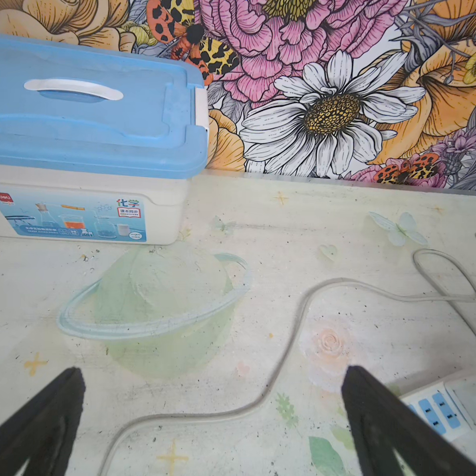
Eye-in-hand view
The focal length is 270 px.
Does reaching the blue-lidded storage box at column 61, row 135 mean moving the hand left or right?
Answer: Left
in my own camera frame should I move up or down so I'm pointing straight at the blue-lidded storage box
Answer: Up
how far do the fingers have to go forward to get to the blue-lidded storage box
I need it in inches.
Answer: 9.4 inches
